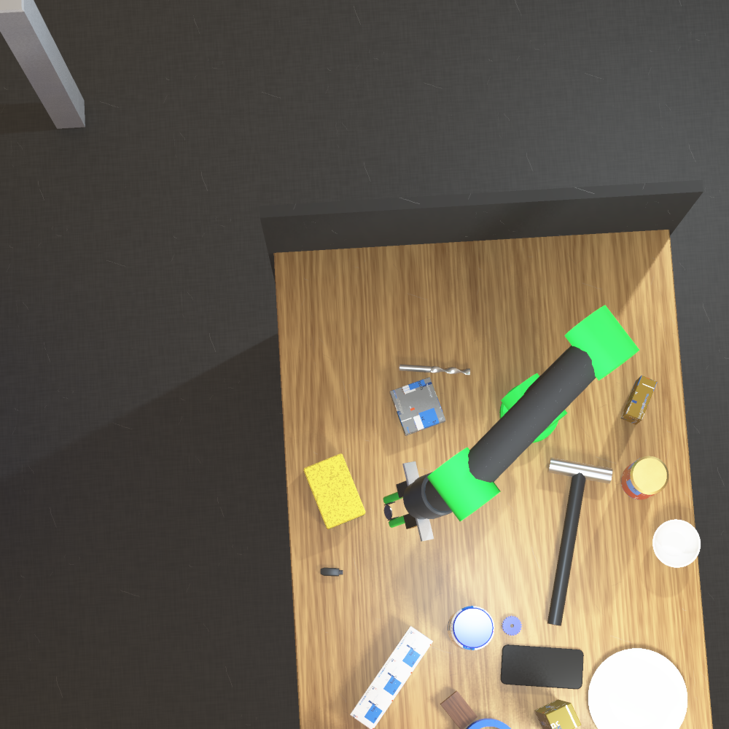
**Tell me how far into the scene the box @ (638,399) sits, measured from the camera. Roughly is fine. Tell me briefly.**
It's about 3.3m away.

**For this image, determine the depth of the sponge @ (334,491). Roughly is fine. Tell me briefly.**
Roughly 3.3m from the viewpoint.

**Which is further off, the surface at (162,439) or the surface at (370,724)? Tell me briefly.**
I think the surface at (162,439).

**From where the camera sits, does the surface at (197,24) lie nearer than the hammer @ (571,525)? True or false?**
false

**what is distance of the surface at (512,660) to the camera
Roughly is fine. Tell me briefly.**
About 3.3m from the camera.

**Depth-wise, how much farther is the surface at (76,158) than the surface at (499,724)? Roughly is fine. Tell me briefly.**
by 1.1m

